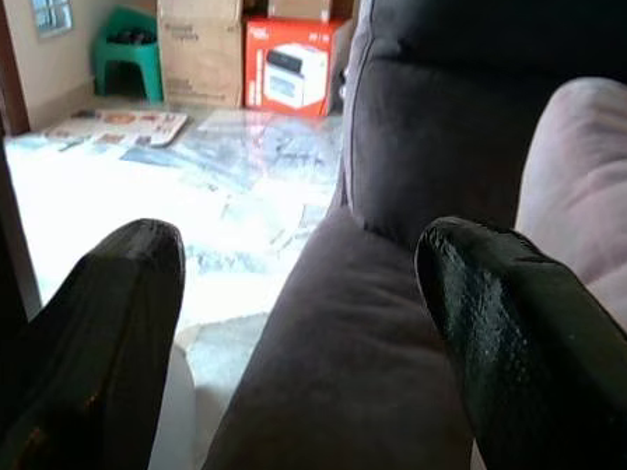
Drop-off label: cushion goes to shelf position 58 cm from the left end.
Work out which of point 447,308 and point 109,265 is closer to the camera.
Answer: Point 109,265.
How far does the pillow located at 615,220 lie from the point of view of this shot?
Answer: Approx. 291 millimeters.
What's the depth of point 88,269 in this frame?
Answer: Approx. 75 millimeters.
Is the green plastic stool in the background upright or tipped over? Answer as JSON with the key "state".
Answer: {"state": "upright"}
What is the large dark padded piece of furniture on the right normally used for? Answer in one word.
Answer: Sitting
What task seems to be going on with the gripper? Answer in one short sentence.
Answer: The open gripper is held over the sofa seat without holding anything, so the exact task isn't clear.
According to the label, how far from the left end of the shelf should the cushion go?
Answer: 58 cm
